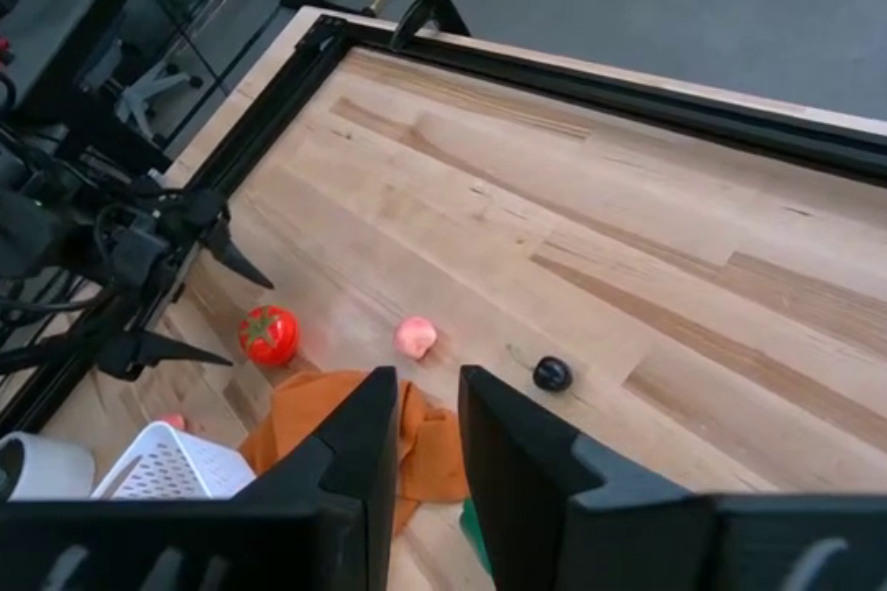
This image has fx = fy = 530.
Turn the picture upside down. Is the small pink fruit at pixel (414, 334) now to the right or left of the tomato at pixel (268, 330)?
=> Left.
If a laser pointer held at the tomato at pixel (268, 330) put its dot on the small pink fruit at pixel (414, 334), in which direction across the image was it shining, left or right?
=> Right.
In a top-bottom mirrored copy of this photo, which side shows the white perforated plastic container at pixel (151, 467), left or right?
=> Left.
